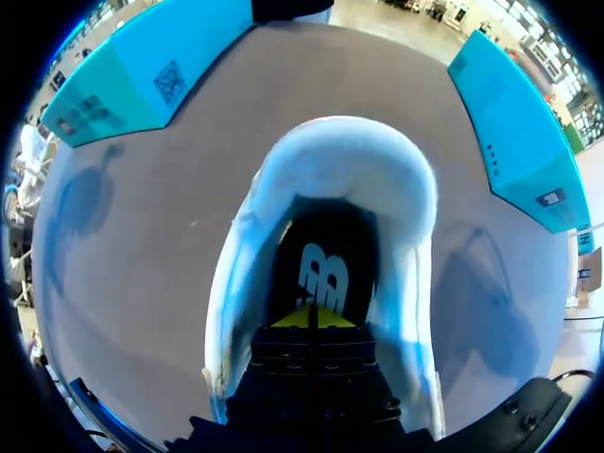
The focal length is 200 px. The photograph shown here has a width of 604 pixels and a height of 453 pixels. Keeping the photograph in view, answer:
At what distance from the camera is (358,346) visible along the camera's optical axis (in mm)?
69

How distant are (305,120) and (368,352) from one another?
0.190m

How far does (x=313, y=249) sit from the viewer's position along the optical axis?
0.100m

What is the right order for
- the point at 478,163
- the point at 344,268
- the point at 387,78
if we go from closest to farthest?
the point at 344,268 < the point at 478,163 < the point at 387,78

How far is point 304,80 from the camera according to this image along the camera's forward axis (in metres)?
0.189

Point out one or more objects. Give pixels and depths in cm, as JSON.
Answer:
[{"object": "black insole", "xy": [325, 255], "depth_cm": 10.0}]

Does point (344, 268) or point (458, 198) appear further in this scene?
point (458, 198)

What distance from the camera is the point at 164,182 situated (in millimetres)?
157

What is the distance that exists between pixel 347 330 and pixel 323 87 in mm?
230

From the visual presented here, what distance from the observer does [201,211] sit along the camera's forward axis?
0.499 ft

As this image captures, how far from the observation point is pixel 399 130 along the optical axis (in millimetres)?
178

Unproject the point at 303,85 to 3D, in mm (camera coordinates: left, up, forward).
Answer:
(1, 159, 186)

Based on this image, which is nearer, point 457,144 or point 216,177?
point 216,177

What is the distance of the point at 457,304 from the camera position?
14.1 cm

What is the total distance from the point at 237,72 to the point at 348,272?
263mm

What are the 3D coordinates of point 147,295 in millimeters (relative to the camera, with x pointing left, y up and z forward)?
(142, -61, 134)

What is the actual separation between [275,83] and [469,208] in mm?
260

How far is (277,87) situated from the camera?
0.184 m
